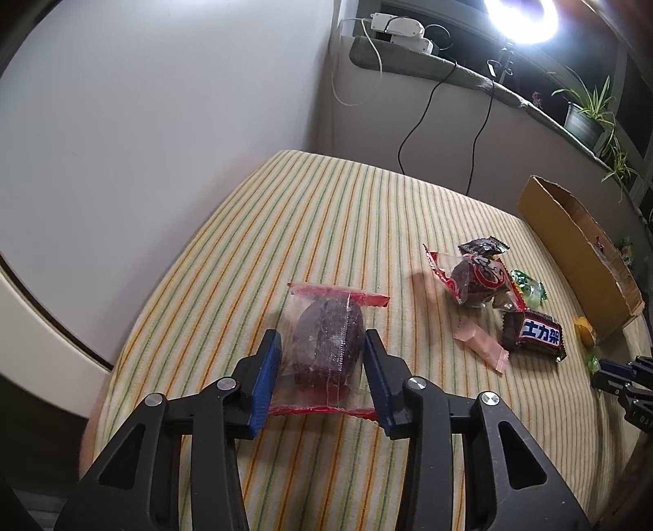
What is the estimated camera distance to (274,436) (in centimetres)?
9.7

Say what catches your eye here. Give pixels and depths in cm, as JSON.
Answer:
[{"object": "striped cloth", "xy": [327, 212], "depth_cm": 20.9}, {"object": "dark snack", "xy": [327, 338], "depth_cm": 10.5}]

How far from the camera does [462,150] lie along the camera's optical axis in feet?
1.568

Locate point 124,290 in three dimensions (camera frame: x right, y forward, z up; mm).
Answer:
(-129, 127, -12)

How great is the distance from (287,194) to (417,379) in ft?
0.624

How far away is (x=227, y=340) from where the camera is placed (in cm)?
12.6

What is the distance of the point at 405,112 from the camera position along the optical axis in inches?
17.81

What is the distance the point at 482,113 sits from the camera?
398mm

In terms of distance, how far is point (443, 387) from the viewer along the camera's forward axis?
0.393ft

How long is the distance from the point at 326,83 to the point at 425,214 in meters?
0.427

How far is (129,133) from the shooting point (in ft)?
0.309

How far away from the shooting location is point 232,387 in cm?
7.4

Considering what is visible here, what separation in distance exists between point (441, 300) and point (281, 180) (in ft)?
0.597

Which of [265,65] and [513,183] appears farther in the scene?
[513,183]

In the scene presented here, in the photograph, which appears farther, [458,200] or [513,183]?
[513,183]

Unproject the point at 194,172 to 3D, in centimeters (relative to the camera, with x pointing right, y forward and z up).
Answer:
(-10.4, 17.4, 8.0)

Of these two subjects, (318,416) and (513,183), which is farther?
(513,183)

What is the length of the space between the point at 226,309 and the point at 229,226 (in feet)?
0.248
